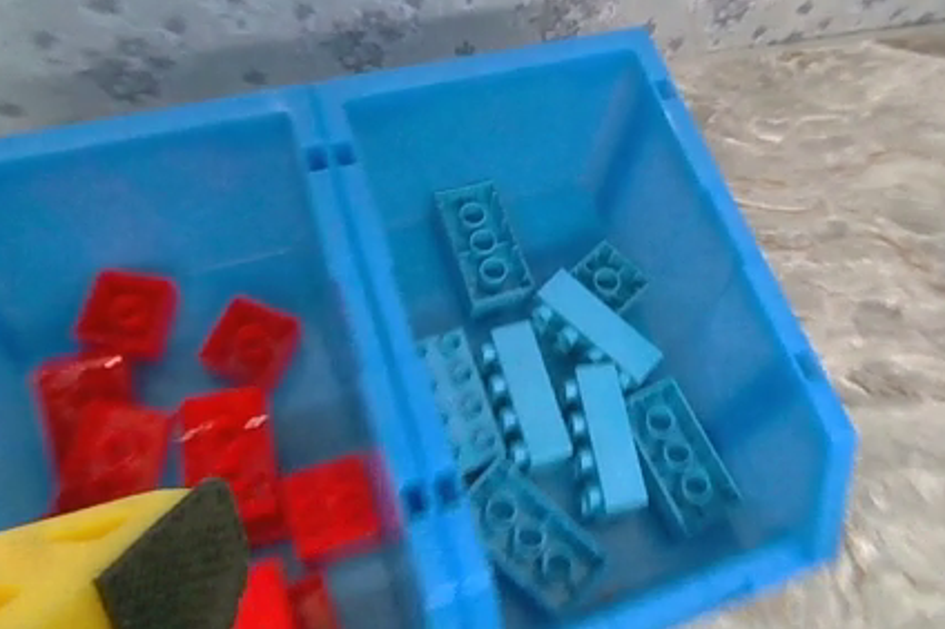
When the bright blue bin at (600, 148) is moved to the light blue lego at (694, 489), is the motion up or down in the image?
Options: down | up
down
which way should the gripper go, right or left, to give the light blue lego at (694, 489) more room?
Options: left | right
left
